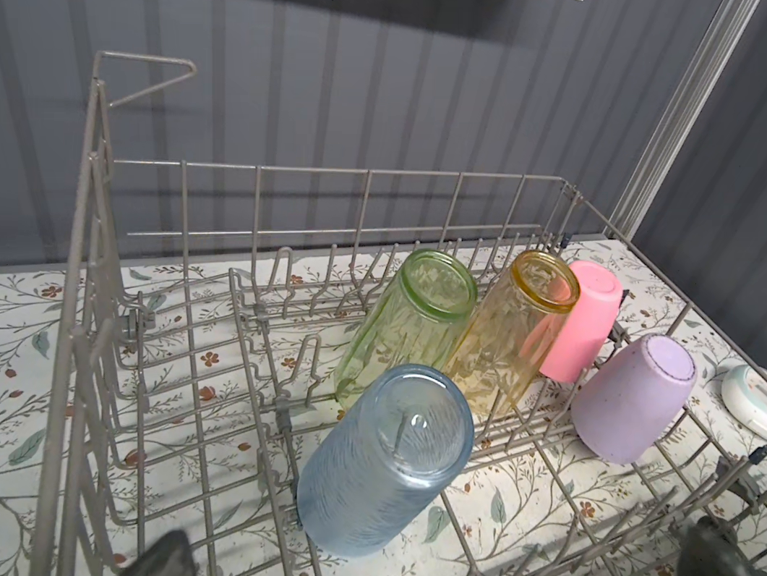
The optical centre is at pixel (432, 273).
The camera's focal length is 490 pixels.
> Where would the blue tumbler be in the camera's coordinate system (x right, y up, z forward)? Give x, y, z in metres.
-0.019, -0.082, 0.252
> How is the lilac cup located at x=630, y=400 positioned relative to the camera? Give its x, y, z in metres, where the axes are x right, y up, z forward.
0.168, -0.098, 0.419
